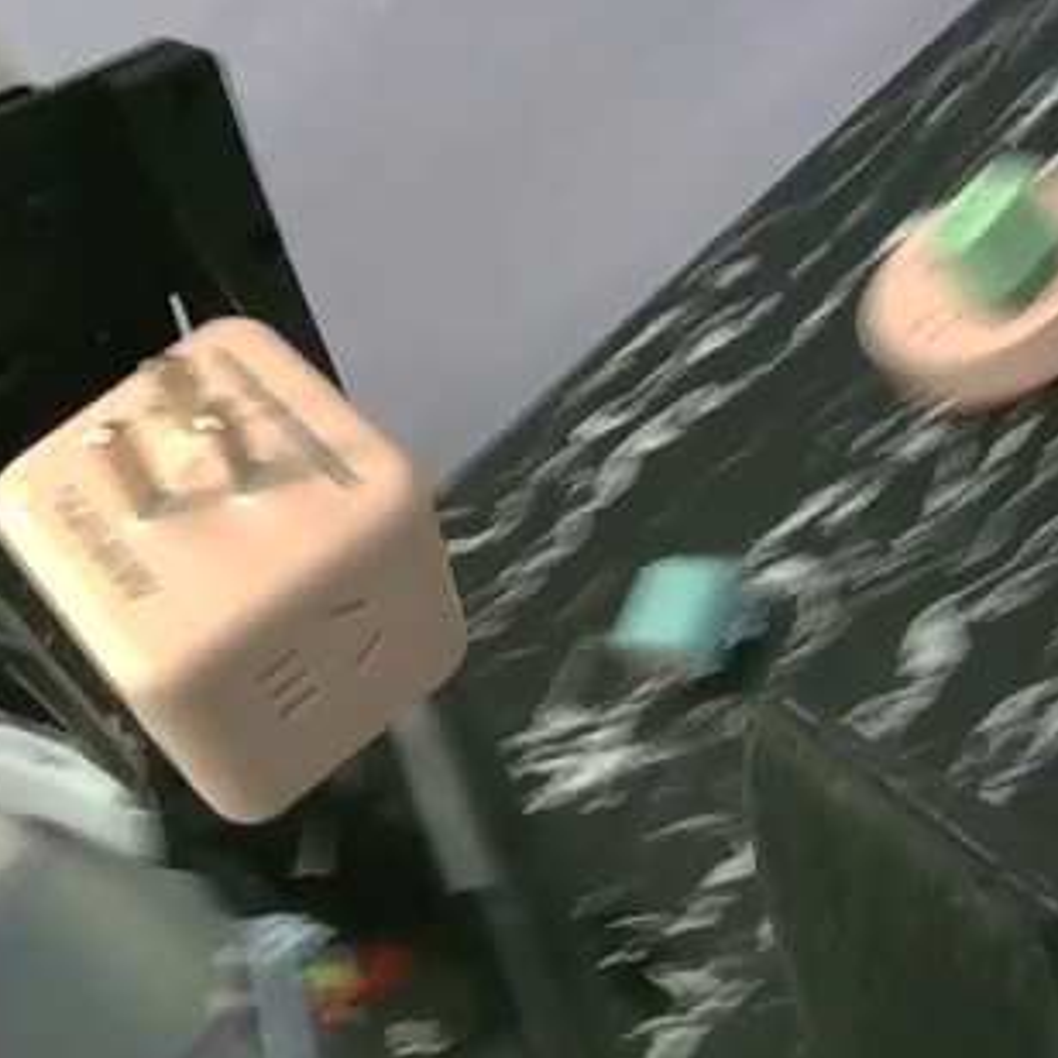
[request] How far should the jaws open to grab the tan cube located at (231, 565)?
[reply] 5.7 cm, roughly.
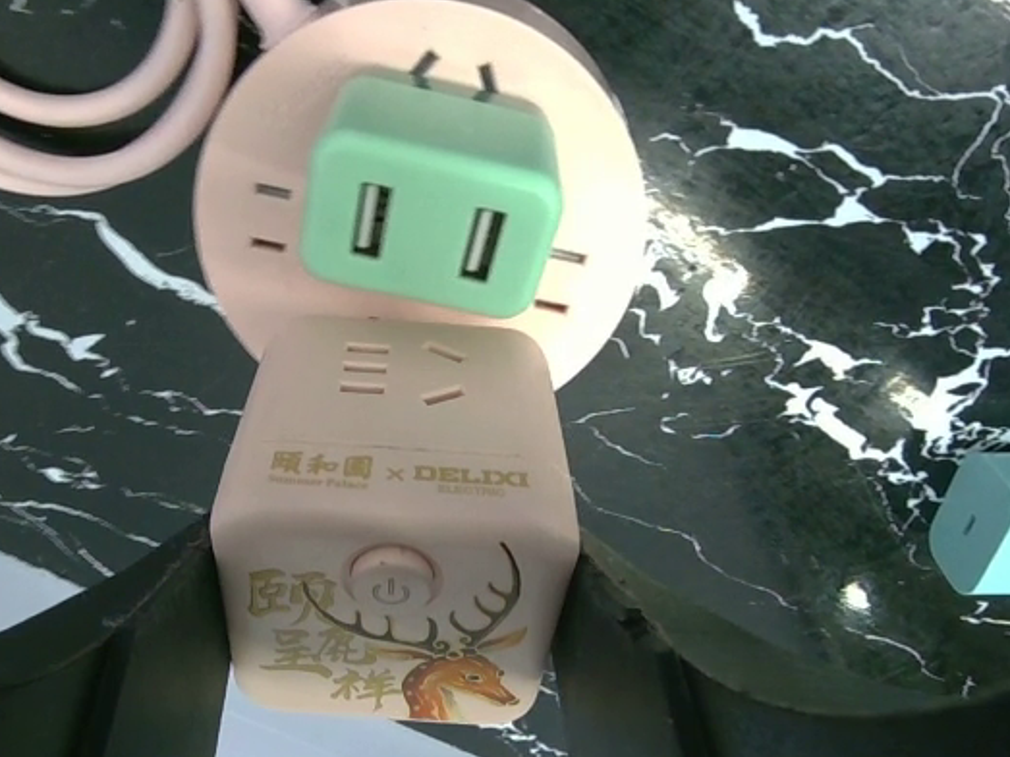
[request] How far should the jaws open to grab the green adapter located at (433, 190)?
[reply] 4.0 cm, roughly.
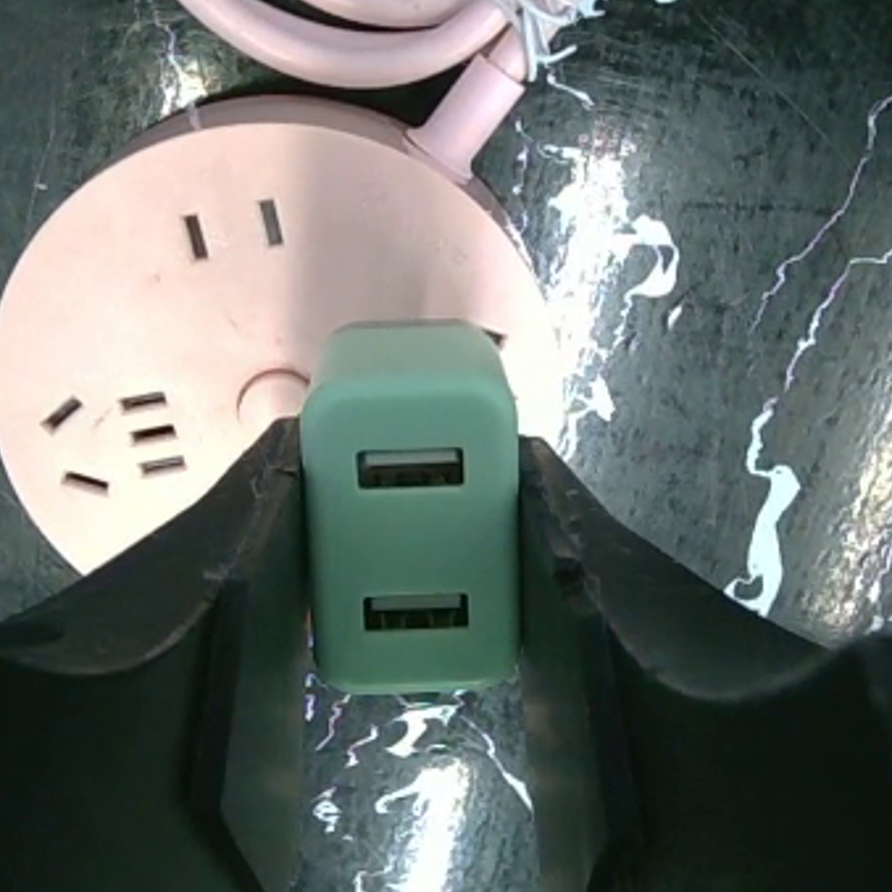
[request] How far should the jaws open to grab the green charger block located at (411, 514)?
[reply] 2.6 cm, roughly.
